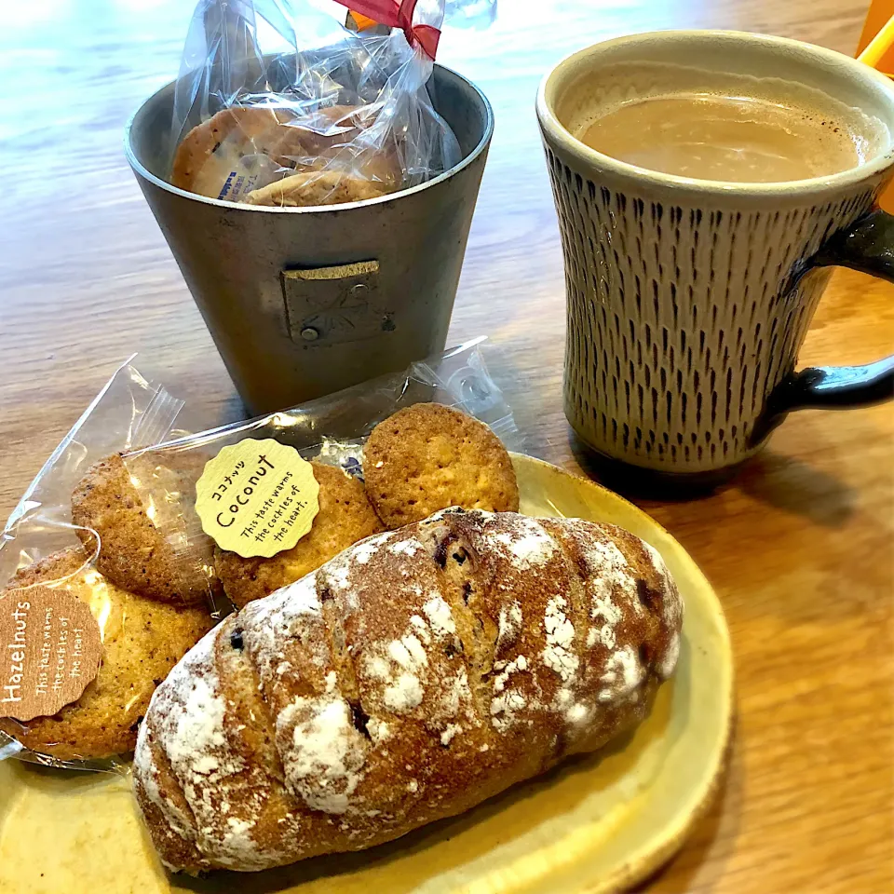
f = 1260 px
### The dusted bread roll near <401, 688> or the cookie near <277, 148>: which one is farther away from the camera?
cookie

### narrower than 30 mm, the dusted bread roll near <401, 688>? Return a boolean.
false

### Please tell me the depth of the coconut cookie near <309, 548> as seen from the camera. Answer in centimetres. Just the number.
33.5

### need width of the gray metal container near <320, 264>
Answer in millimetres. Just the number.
95

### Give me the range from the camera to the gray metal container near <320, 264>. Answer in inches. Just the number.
13.1

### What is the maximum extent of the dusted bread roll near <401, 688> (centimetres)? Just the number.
13.4

